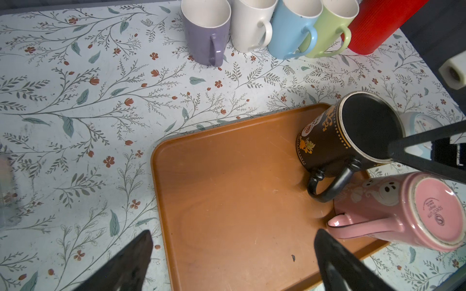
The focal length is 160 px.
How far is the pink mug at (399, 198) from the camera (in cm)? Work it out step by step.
Physical size ≈ 8.5 cm
Edges: (394, 242), (403, 174)
Apparent size = √((403 − 394)² + (242 − 174)²) = 69 px
Depth = focal length × physical size / apparent size = 160 × 8.5 / 69 = 19.7 cm
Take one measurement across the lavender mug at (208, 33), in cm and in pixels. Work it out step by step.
Physical size ≈ 7.8 cm
Edges: (185, 33), (228, 33)
Apparent size = 228 − 185 = 43 px
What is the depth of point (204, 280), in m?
0.23
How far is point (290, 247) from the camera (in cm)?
26.5
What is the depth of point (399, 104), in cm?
40.3
